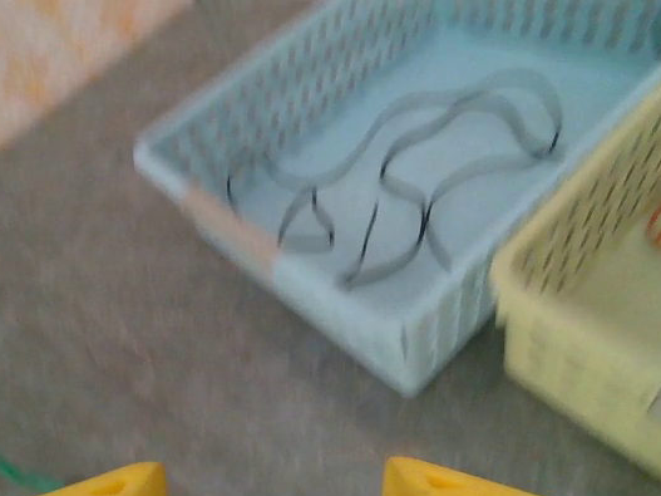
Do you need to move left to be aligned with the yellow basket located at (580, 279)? no
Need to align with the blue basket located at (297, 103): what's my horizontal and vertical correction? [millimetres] right: 19 millimetres, up: 44 millimetres
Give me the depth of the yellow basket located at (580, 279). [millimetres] 243 millimetres
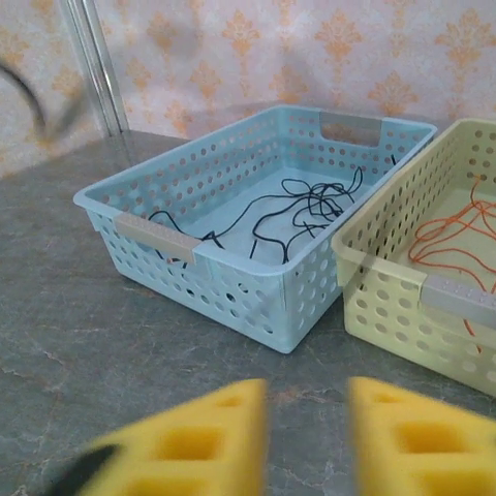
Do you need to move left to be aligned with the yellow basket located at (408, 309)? no
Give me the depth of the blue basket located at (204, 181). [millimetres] 432 millimetres
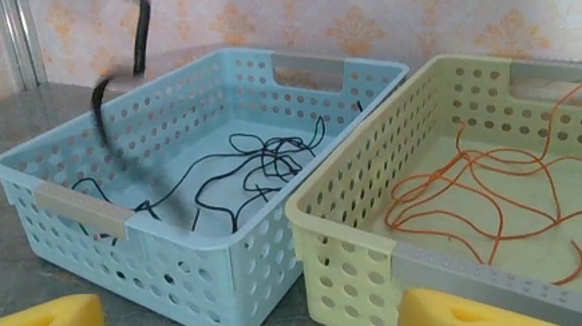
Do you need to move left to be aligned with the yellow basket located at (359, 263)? no
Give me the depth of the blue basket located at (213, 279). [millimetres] 273 millimetres
